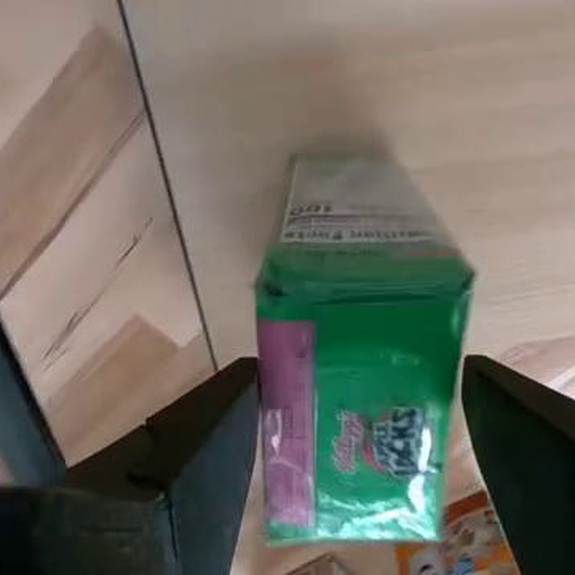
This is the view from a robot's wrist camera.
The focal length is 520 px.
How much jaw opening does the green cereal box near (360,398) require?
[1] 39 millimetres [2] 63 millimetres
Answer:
[1] 39 millimetres
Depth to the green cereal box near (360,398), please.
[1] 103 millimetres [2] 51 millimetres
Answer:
[1] 103 millimetres
